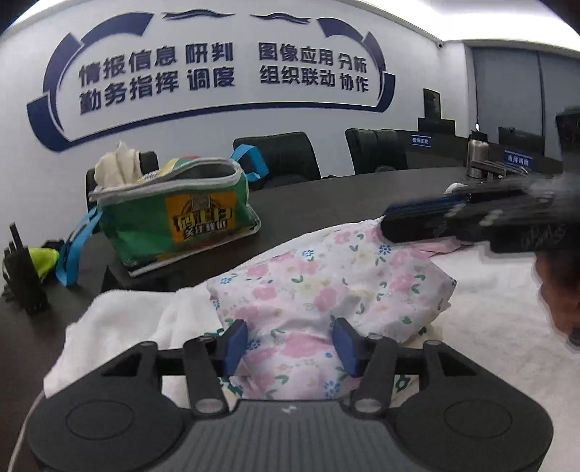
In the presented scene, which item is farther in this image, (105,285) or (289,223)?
(289,223)

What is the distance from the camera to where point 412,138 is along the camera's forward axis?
2596 mm

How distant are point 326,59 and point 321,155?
1.117 meters

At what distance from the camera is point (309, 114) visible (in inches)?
96.35

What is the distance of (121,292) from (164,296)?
2.32 inches

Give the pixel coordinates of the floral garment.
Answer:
(326,290)

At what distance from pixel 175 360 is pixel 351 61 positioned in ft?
10.956

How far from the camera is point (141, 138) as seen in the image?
5.942ft

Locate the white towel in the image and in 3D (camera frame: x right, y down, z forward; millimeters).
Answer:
(120, 320), at (-168, 56, 223)

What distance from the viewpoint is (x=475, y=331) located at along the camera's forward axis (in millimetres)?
236

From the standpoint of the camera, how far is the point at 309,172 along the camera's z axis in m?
1.551

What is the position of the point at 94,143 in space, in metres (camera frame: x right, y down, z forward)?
(-1.609, -0.977, 1.605)

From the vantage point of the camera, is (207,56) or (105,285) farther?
(207,56)

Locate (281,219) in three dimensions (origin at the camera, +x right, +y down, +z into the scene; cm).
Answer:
(-2.0, -9.6, 59.2)

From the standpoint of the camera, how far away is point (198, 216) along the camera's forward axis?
43.9 centimetres

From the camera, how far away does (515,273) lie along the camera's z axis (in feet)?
1.053

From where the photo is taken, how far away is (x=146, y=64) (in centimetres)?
154.3

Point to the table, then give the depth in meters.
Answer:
(326, 203), 0.688 meters

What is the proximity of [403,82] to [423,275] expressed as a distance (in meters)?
3.855

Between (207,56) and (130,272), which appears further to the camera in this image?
(207,56)
